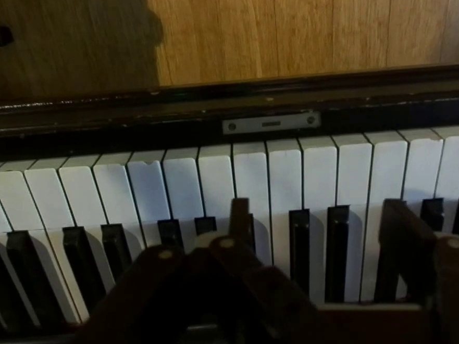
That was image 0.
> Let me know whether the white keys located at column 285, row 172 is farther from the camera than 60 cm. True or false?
false
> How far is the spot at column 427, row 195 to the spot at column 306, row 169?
Looks like 9 cm.
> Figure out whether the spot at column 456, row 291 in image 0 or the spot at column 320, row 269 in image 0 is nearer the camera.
the spot at column 456, row 291 in image 0
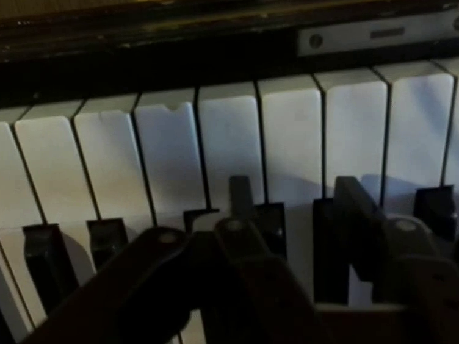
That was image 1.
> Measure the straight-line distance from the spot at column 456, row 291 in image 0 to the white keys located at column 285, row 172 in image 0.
It's about 18 cm.
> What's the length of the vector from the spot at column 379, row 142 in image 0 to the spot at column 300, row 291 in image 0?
About 19 cm, straight-line.
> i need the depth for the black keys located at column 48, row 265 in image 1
I'd estimate 19 cm.
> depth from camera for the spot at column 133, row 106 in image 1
Roughly 17 cm from the viewpoint.
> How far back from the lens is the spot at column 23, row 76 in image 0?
Estimated at 102 cm.
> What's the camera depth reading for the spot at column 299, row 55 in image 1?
Its depth is about 18 cm.
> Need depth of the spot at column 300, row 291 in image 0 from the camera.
About 9 cm from the camera.
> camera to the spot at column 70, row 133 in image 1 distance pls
Looks like 17 cm.
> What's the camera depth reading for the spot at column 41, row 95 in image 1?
Close to 18 cm.
